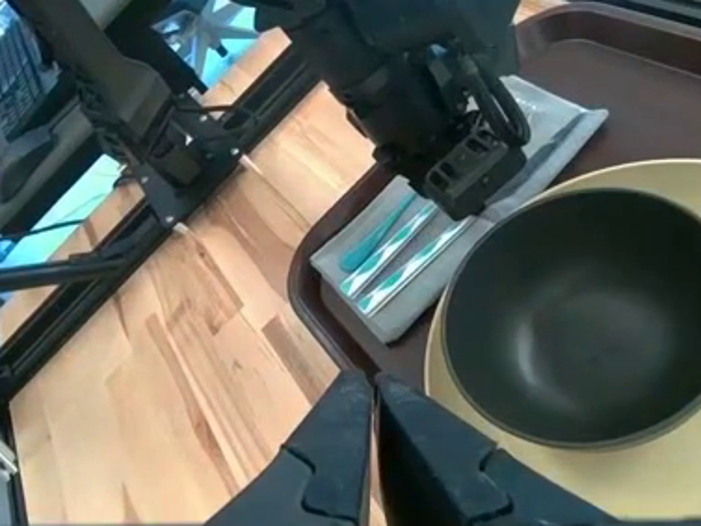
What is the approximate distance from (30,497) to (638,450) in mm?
583

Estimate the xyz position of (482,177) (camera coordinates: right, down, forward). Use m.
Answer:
(0.075, -0.049, 0.353)

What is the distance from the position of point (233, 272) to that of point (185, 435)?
0.559 feet

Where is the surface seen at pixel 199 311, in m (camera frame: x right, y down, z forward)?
(-0.155, 0.050, 0.614)

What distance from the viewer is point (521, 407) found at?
336 mm

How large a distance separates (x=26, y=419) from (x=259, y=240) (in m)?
0.36

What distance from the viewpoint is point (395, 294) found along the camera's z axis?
0.47 metres

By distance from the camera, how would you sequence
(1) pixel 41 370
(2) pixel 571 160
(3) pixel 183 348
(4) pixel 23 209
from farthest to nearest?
(4) pixel 23 209 > (1) pixel 41 370 > (3) pixel 183 348 > (2) pixel 571 160

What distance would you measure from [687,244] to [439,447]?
0.30m

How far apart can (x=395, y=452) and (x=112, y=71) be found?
1.842 ft

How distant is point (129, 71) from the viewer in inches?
22.58

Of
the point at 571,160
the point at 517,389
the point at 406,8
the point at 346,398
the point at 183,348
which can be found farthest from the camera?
the point at 183,348

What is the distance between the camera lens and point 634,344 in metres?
0.35

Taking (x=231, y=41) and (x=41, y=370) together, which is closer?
(x=41, y=370)

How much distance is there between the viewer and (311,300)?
0.52 meters

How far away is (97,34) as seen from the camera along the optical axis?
53.5 centimetres

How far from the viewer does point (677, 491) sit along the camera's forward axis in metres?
0.32

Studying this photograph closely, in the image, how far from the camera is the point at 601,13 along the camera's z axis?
503mm

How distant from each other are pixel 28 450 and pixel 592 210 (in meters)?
0.63

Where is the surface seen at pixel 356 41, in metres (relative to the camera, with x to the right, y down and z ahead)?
(0.003, -0.122, 0.341)

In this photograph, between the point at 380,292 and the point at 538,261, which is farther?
the point at 380,292

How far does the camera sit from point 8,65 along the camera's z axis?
109.0 cm

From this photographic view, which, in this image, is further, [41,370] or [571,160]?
[41,370]
